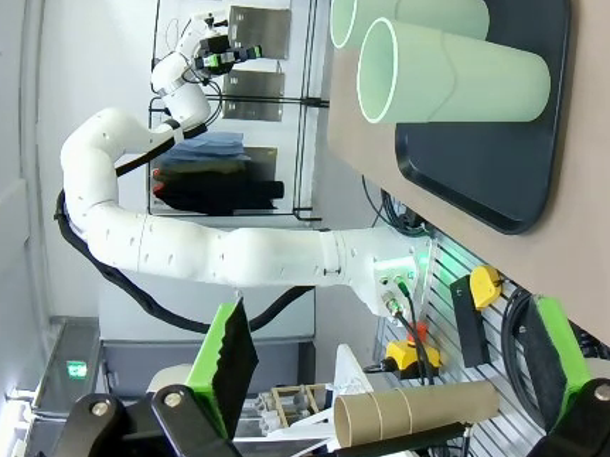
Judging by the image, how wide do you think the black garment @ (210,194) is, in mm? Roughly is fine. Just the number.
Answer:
351
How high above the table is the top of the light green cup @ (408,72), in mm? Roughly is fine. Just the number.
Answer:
160
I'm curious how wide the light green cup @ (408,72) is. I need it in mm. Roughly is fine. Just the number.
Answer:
72
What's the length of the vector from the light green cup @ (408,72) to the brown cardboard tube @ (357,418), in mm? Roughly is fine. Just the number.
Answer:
502
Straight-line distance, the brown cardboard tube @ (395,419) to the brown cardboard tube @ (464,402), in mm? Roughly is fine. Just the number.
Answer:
120
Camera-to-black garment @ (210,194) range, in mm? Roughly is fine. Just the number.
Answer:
4160
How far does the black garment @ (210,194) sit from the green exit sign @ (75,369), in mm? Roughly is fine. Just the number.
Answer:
2122
